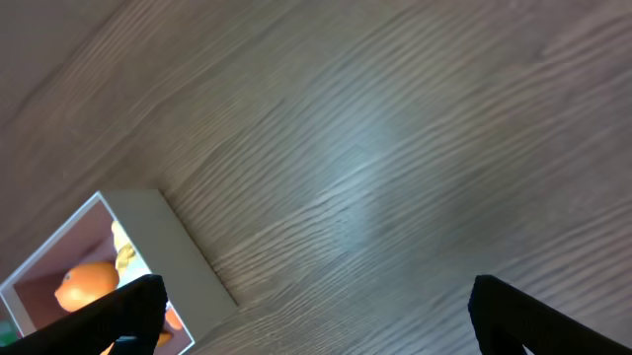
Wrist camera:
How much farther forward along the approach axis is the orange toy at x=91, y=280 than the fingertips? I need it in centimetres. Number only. 23
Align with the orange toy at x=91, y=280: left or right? left
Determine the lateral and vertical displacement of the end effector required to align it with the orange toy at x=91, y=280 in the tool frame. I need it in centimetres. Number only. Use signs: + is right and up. [-28, -21]
